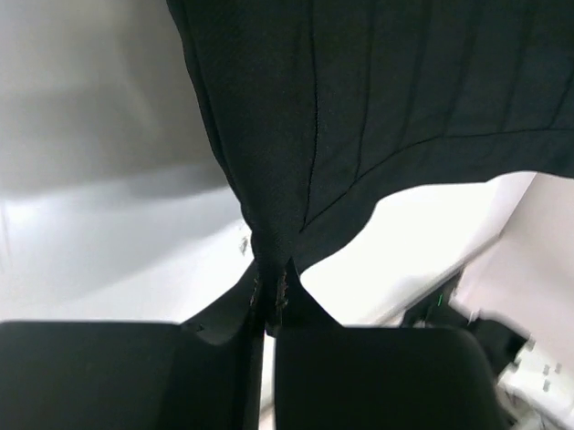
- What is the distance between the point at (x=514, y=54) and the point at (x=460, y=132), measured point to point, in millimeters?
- roughly 57 mm
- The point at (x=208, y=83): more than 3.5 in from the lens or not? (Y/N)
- Y
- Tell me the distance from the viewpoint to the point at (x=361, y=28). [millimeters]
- Roughly 169 mm from the viewpoint.
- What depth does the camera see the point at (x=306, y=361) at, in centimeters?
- 3.1 cm, roughly.
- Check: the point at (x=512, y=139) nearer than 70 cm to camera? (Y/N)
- Y
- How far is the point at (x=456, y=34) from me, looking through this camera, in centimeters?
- 20.2 cm.
